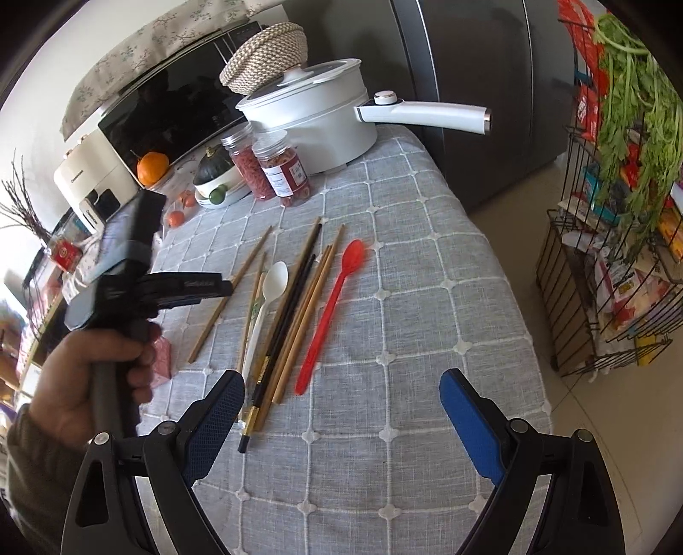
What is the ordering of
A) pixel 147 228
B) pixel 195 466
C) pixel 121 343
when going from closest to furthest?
pixel 195 466
pixel 121 343
pixel 147 228

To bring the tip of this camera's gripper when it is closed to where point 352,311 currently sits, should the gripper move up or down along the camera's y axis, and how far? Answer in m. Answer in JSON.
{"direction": "up", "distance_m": 0.025}

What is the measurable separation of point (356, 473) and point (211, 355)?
8.80 inches

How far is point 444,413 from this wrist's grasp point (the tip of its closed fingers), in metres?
0.12

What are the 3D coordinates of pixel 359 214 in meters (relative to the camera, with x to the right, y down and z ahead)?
(0.021, -0.119, 0.350)

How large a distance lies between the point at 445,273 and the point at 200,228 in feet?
1.54

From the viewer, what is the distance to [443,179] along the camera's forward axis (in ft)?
1.14

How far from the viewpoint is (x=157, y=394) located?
0.953ft

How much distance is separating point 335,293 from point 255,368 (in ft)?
0.39

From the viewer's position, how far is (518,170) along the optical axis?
62.4 centimetres

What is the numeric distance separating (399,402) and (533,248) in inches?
24.91

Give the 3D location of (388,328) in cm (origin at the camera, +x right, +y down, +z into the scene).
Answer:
(4.4, 2.7, 25.2)

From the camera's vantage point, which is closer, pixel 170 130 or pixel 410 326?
pixel 410 326

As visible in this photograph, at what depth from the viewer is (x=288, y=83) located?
32.6 cm

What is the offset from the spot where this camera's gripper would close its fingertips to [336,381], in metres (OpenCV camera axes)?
(-0.008, 0.039, 0.110)

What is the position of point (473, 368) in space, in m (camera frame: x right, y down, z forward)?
(0.113, 0.059, 0.204)

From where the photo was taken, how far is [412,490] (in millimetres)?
165

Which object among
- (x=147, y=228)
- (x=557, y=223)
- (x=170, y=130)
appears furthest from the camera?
(x=170, y=130)

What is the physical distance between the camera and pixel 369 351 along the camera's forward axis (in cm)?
24.6

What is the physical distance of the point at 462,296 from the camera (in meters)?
0.24

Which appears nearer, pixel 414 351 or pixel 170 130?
pixel 414 351

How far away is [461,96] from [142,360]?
640mm

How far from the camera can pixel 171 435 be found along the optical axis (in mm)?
62

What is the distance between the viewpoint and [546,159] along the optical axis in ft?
2.15

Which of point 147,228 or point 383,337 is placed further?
point 383,337

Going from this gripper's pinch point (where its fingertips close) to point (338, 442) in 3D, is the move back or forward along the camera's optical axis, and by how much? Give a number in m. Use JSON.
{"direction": "forward", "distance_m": 0.078}

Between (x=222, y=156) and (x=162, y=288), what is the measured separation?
15.47 inches
